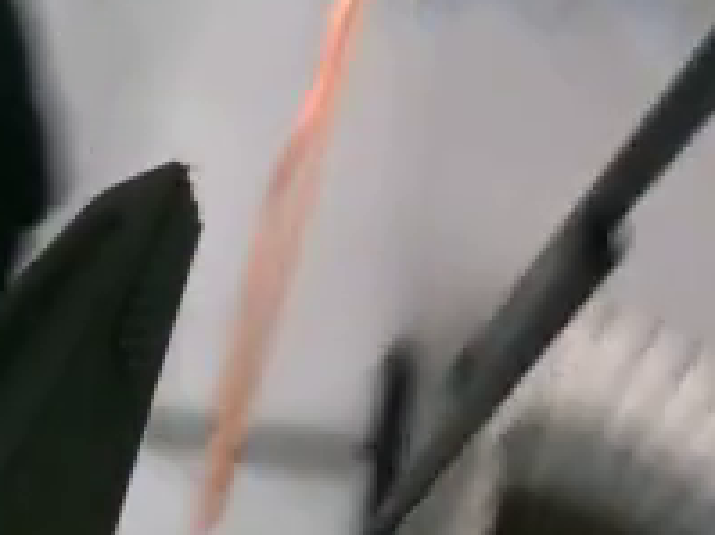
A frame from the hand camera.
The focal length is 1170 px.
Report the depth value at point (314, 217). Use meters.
1.305 m or so.
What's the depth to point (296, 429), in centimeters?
It's roughly 120.6 cm from the lens.
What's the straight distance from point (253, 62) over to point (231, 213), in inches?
I'd say 7.5 in.
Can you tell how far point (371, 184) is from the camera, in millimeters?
Roughly 1326 mm.
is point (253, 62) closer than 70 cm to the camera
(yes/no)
no
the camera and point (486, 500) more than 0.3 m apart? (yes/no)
yes
